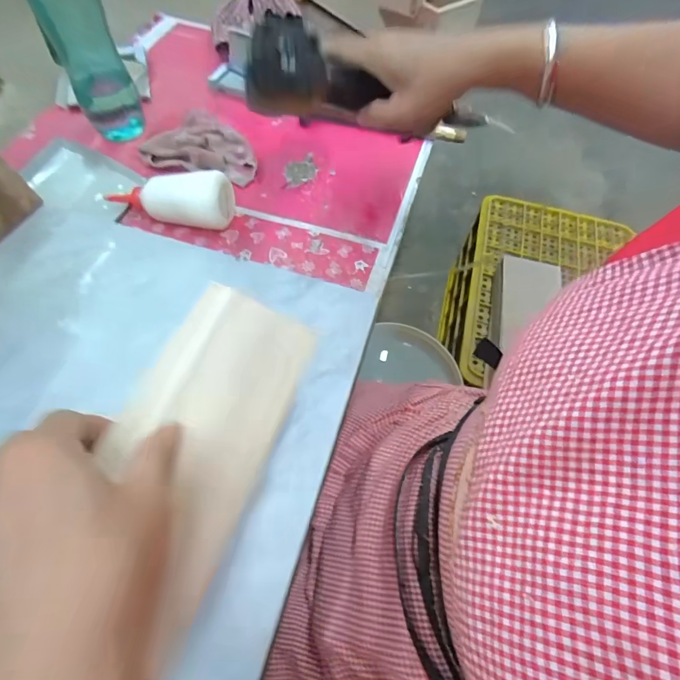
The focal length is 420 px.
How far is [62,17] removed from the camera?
0.492m

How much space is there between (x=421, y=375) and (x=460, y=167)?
3.196 ft

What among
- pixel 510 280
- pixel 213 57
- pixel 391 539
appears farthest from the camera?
pixel 510 280

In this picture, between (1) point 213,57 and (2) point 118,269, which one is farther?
(1) point 213,57

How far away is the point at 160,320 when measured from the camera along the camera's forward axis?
0.441 metres

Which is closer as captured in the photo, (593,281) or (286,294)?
(593,281)

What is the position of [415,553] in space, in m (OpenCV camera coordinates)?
(0.056, 0.158, 0.308)

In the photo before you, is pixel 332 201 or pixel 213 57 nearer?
pixel 332 201

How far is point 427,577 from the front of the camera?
29.6 centimetres

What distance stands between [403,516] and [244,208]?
1.343 ft

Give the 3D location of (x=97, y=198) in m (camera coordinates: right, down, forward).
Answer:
(-0.315, -0.184, 0.539)

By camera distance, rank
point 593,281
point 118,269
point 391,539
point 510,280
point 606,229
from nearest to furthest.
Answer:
point 593,281, point 391,539, point 118,269, point 510,280, point 606,229

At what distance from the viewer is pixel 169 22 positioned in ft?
2.517

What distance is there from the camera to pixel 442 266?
1.402 meters

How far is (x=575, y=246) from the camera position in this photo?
107.4cm

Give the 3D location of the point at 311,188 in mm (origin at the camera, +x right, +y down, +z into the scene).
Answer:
(-39, -206, 566)

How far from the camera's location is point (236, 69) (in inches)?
26.59

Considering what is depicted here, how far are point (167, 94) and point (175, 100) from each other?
0.017 metres

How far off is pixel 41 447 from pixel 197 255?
0.345 m

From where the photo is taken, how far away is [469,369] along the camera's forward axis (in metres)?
0.867

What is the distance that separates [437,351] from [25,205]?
0.685 meters

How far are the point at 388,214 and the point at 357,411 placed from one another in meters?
0.260

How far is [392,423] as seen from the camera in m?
0.459
